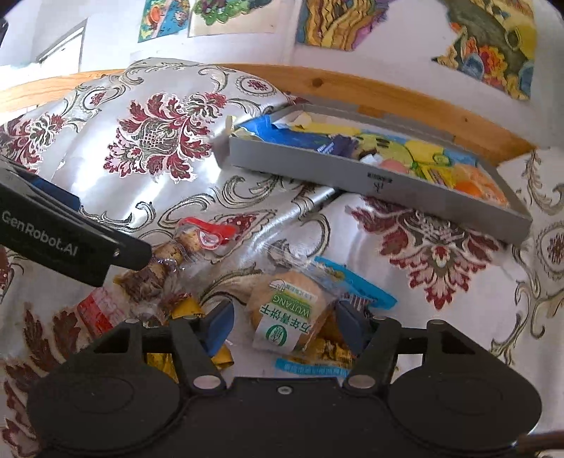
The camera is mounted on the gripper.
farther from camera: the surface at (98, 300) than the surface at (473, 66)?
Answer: no
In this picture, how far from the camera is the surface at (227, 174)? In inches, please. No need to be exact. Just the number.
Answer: 12
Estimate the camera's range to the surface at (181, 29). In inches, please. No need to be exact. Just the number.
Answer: 20
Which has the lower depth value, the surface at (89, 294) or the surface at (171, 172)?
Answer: surface at (89, 294)
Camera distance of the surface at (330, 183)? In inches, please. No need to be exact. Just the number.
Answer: 10
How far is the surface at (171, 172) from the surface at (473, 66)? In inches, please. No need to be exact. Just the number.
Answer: 23
